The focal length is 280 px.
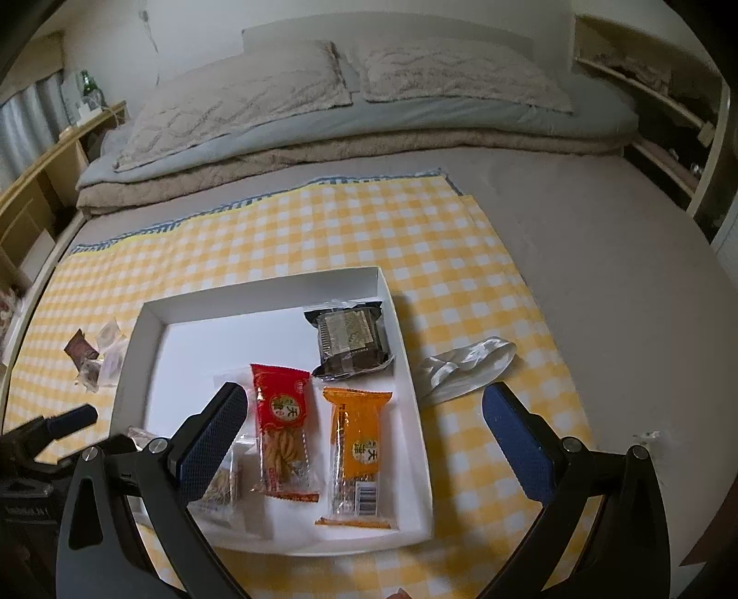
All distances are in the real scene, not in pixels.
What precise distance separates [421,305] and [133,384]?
36.5 cm

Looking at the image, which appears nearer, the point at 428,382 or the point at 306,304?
the point at 428,382

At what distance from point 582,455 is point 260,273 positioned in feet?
1.27

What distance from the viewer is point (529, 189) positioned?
0.50 metres

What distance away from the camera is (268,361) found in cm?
29.4

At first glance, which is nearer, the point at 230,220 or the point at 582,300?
the point at 582,300

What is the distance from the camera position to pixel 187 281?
375 millimetres

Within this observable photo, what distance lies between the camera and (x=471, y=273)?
1.150 feet

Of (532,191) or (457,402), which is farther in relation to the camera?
(532,191)

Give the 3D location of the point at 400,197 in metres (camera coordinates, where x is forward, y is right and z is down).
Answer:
(0.452, 0.059, -0.178)

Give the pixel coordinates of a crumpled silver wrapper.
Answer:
(466,364)

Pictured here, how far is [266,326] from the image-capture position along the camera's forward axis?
32.0cm

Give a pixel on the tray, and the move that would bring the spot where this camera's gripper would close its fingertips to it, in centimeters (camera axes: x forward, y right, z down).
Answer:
(401, 414), offset (12.1, 3.3, 6.6)

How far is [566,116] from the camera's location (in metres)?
0.57

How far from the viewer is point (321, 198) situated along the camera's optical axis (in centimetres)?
45.4

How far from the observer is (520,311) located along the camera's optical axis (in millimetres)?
310

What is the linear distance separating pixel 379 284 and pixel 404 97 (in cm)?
55.7

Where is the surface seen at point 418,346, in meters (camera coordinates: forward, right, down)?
(0.296, 0.056, 0.044)

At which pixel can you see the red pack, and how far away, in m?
(282, 415), 0.226 m

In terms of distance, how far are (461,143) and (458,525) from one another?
764 mm
